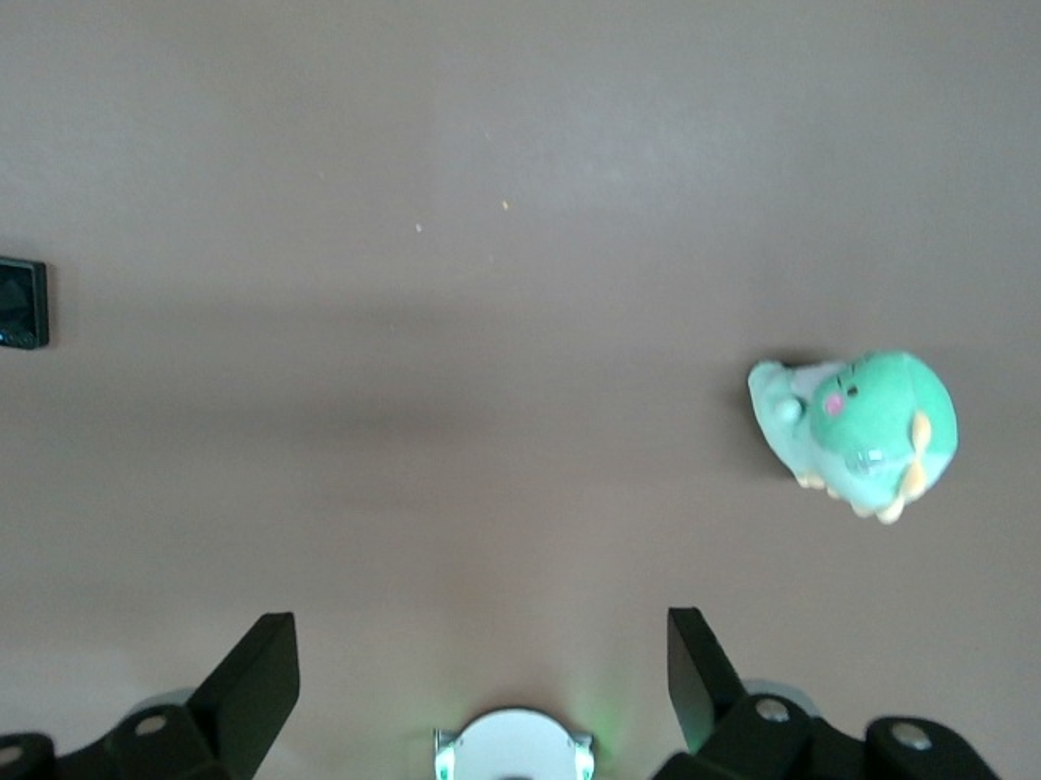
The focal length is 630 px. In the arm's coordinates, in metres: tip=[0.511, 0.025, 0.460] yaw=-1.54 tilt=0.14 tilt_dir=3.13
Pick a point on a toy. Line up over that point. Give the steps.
Toy: pixel (862, 429)
Where the gripper would land: (511, 331)
Error right in the image ≈ 0.265 m
Error up in the image ≈ -0.049 m
Image right, in the arm's axes = (cos(yaw), sin(yaw)) = (cos(-1.54), sin(-1.54)) = (0.031, -1.000)
Image up, in the arm's axes = (-sin(yaw), cos(yaw)) = (1.000, 0.031)
Move = error right × image right + error up × image up = 0.265 × (0.031, -1.000) + (-0.049) × (1.000, 0.031) = (-0.041, -0.267) m
Target = tip + move = (0.511, 0.025) + (-0.041, -0.267) = (0.470, -0.242) m
Distance to move = √((-0.041)² + (-0.267)²) = 0.270 m
Already lined up (within 0.02 m)? 0.270 ≥ 0.02, so no
